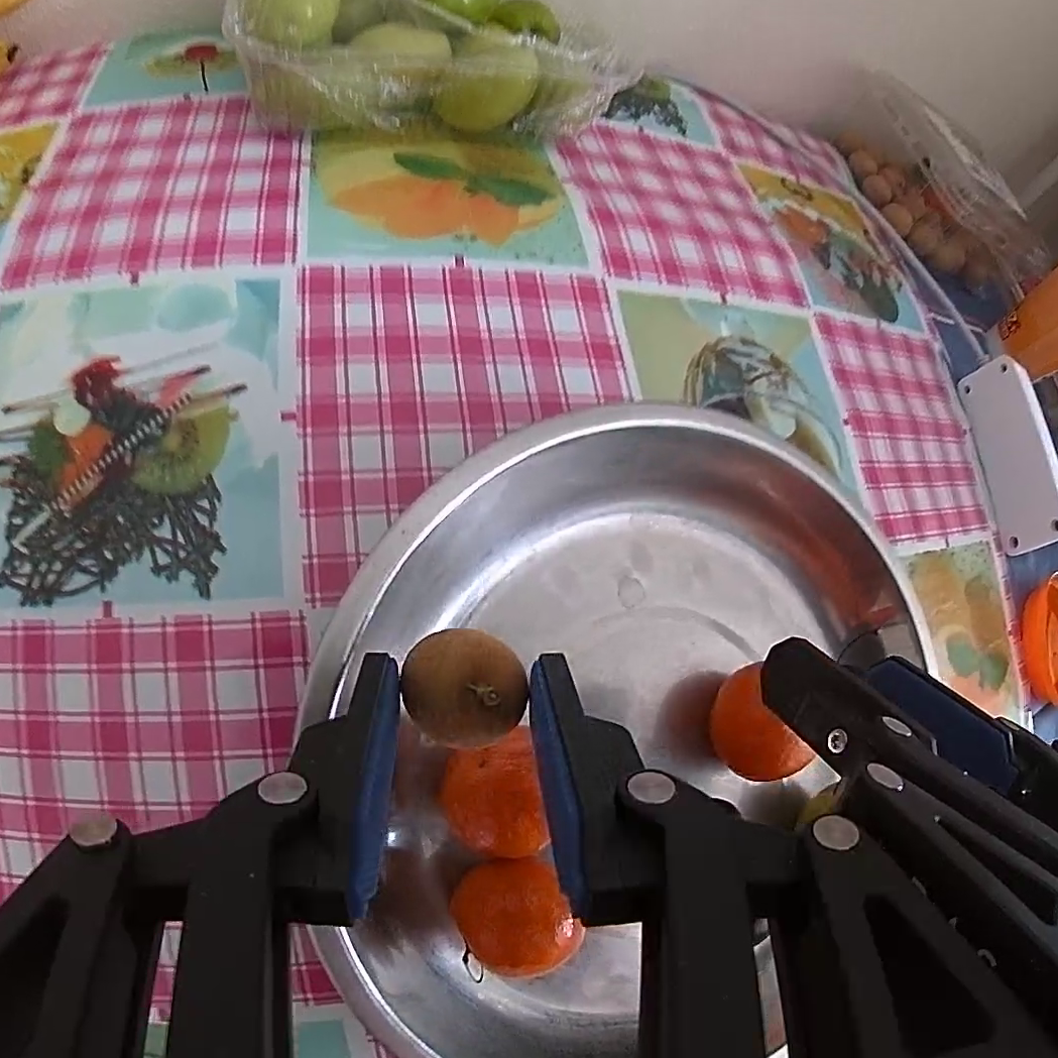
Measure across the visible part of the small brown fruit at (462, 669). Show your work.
True size ~ 2.4 cm
Edge pixels: (459, 628), (469, 745)
Apparent size = sqrt((469 - 459)**2 + (745 - 628)**2) = 117 px
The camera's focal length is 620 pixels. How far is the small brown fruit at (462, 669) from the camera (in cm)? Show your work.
Distance = focal length * true size / apparent size = 620 * 2.4 / 117 = 12.7 cm
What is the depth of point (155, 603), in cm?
16.8
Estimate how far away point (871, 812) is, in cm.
7.1
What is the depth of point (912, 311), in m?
0.30
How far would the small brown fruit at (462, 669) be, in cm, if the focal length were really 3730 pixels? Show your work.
Distance = focal length * true size / apparent size = 3730 * 2.4 / 117 = 76.5 cm
